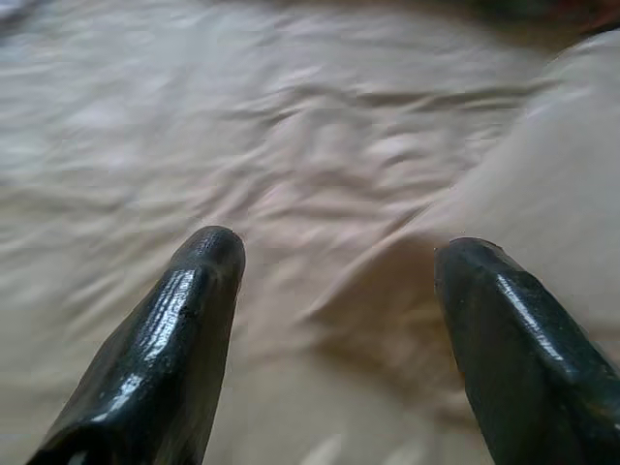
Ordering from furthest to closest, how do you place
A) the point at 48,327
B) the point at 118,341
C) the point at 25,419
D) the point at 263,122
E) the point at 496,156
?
the point at 263,122, the point at 496,156, the point at 48,327, the point at 25,419, the point at 118,341

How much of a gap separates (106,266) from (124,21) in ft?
2.116

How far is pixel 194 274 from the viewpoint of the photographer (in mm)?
71

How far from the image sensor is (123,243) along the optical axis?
15.25 inches

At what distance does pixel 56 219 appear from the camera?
0.405 m

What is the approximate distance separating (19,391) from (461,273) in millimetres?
340

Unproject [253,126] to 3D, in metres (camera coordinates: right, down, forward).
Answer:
(-0.079, -0.147, 0.534)

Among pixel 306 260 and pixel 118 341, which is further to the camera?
pixel 306 260

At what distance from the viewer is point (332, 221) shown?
418mm

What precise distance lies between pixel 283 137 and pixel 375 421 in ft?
1.200

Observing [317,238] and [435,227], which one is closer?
[435,227]

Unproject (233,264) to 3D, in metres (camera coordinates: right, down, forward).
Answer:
(-0.017, 0.007, 0.087)

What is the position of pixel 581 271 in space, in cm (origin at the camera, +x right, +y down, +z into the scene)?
(17.9, 2.6, 25.3)

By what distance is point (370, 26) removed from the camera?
0.796 meters

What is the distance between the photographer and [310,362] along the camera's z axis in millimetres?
312

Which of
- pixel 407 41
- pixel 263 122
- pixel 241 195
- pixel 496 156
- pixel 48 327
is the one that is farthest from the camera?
pixel 407 41

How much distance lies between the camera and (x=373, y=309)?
31.0 centimetres

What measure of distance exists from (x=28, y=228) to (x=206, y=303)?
1.396ft

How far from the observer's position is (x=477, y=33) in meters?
0.799

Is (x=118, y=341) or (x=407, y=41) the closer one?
(x=118, y=341)

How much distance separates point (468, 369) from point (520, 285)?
27 millimetres

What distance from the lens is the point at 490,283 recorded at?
74 millimetres
